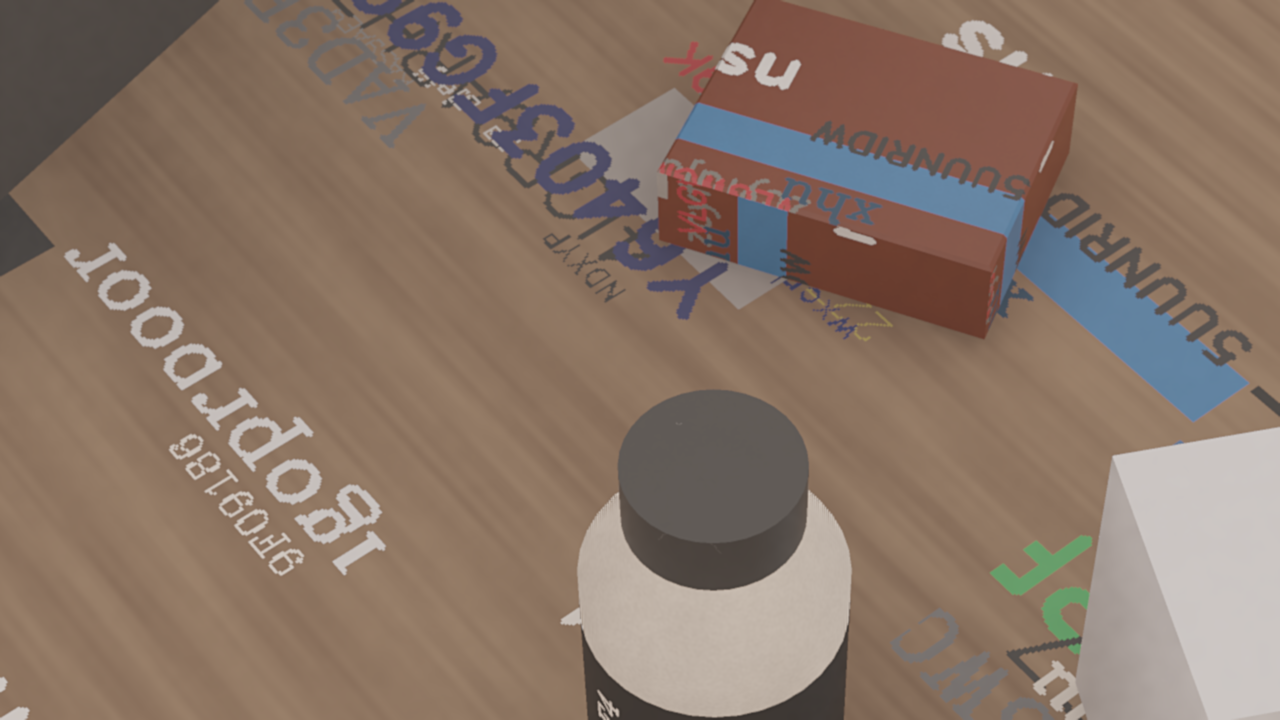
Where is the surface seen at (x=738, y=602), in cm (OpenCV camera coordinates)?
(1.6, 3.8, 46.9)

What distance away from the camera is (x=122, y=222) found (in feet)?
2.057

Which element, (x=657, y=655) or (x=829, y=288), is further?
(x=829, y=288)

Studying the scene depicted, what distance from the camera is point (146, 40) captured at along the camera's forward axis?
0.651m

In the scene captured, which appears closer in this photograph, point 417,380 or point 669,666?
point 669,666

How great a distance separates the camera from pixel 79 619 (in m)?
0.564

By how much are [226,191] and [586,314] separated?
84 mm

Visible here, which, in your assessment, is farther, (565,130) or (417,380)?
(565,130)

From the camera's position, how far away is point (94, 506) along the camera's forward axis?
0.581 m

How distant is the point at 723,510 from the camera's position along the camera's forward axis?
46.1cm

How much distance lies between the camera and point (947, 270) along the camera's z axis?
23.18 inches

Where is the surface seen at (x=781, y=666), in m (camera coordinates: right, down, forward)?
(0.023, 0.049, 0.476)

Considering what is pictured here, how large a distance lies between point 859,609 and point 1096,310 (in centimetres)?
8.8

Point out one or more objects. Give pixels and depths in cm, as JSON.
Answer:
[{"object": "bottle", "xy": [714, 572], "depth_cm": 46.3}]

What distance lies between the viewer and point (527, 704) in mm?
550

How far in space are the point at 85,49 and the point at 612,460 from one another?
14.9 centimetres

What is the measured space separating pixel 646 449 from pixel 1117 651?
0.100 metres

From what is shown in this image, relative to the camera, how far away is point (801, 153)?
0.604 metres
